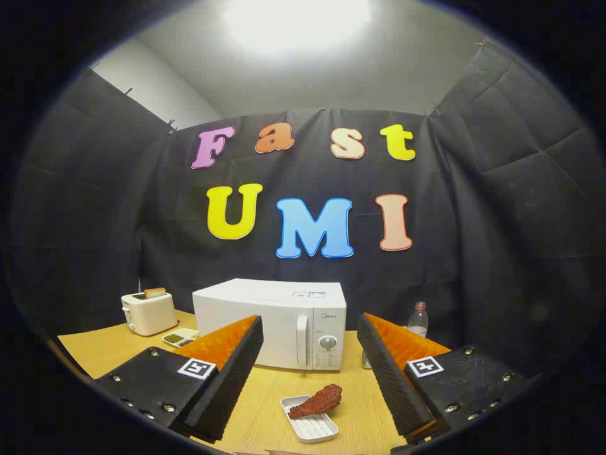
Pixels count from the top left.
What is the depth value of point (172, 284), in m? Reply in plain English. From the lens, point (172, 284) is about 0.925 metres away.
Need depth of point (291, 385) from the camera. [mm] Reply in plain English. The range from the camera to point (291, 385) is 368 millimetres.
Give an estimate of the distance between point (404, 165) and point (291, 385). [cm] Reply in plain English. The Euclidean distance from point (404, 165) to point (291, 385) measures 117.4 centimetres.
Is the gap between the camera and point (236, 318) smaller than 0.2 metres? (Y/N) N
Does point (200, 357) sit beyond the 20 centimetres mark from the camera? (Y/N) N
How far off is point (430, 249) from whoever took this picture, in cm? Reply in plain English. Point (430, 249) is at a depth of 82.3 centimetres.
